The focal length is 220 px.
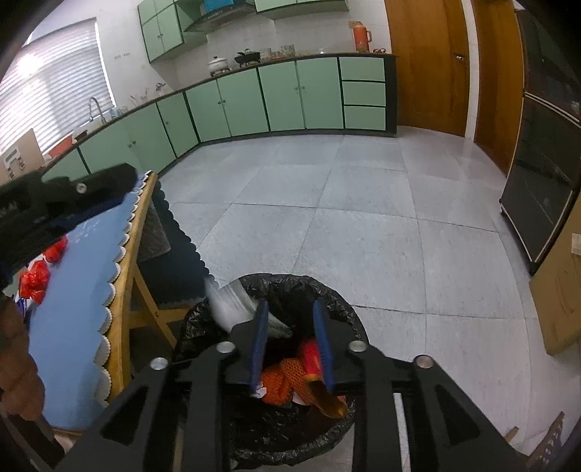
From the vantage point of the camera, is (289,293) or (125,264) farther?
(289,293)

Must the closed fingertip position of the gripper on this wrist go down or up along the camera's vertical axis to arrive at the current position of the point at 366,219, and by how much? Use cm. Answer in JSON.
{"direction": "up", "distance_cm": 16.7}

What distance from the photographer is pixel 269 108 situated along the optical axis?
5.997 ft

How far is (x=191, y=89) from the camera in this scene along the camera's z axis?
5.932 feet

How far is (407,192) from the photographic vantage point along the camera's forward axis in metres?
1.078

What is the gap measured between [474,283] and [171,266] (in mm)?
1108

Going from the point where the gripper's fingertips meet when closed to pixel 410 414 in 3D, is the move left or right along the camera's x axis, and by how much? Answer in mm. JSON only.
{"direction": "right", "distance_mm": 37}

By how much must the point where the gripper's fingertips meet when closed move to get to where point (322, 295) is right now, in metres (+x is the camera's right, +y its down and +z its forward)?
(0.055, 0.047, 0.255)

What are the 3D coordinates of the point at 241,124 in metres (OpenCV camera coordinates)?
(-0.514, -1.286, 2.034)

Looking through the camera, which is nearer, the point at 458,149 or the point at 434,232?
the point at 434,232

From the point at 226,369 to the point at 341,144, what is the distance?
186.1cm

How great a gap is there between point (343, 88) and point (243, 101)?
3.198 ft

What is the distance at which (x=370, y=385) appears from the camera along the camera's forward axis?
0.055 metres

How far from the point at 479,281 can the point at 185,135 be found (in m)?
2.784

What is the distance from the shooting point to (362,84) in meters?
1.416

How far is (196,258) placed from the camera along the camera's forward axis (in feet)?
2.293

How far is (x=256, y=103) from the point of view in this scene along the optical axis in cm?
181.9

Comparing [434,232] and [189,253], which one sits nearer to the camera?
[189,253]

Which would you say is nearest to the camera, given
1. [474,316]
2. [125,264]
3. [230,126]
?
[125,264]

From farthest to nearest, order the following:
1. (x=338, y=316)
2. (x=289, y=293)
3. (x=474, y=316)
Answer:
(x=474, y=316) > (x=289, y=293) > (x=338, y=316)

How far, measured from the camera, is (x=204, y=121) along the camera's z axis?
82.40 inches

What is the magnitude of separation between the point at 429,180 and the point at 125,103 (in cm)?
299.0

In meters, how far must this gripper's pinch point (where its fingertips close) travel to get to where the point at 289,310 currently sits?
0.311

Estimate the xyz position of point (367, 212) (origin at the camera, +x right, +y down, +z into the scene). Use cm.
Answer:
(36.1, -16.4, 100.4)

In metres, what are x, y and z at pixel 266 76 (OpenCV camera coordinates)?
(-0.223, -1.557, 1.582)

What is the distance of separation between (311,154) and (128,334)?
1647mm

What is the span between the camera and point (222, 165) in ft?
5.647
